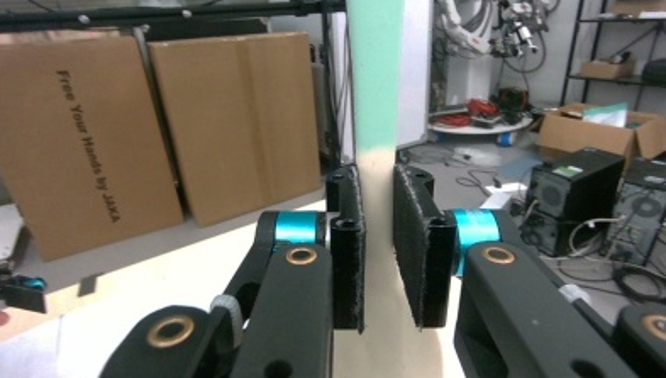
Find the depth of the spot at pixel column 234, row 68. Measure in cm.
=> around 176.0 centimetres
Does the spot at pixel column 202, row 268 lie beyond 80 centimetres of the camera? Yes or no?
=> no
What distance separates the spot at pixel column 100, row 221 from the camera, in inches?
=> around 69.3 inches
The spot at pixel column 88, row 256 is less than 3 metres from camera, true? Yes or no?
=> yes
